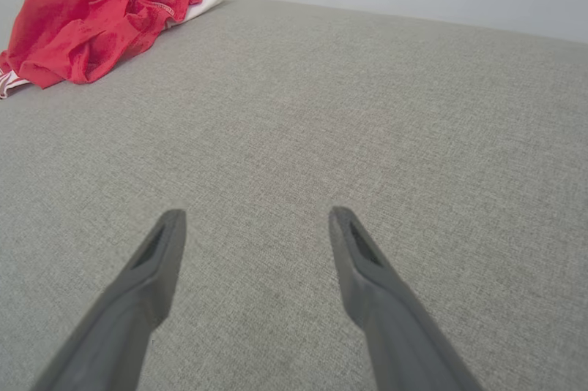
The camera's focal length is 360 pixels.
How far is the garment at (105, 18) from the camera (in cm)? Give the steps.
True size ≈ 22.6 cm
Edges: (10, 36), (202, 1)
Apparent size = sqrt((202 - 10)^2 + (36 - 1)^2) = 195 px
Depth = focal length * true size / apparent size = 360 * 22.6 / 195 = 41.7 cm
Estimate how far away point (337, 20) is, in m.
0.36
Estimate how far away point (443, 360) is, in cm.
6.3
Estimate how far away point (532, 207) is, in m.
0.17
